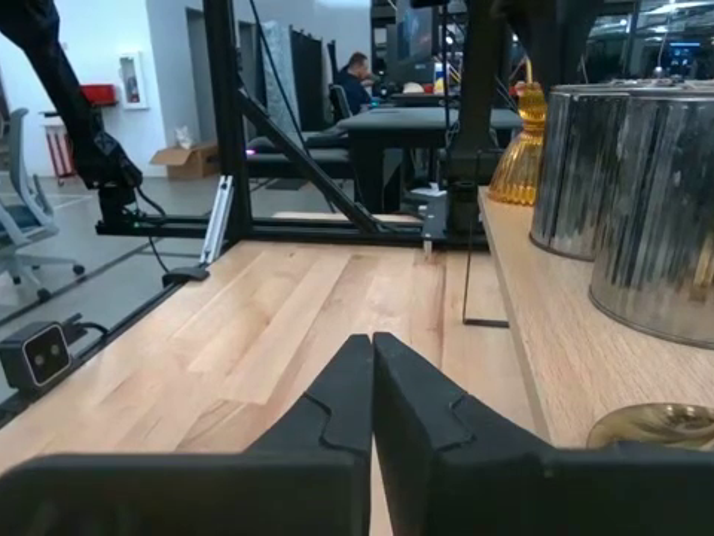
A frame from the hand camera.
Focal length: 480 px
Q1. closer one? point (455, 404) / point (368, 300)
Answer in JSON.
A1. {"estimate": "point (455, 404)"}

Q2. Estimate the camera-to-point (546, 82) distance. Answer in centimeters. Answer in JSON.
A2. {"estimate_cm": 32.1}

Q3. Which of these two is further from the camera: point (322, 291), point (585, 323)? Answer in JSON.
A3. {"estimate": "point (322, 291)"}

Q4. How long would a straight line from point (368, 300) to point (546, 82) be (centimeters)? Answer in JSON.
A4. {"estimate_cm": 32.3}

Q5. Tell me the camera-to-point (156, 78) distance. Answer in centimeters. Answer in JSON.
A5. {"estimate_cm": 504.4}

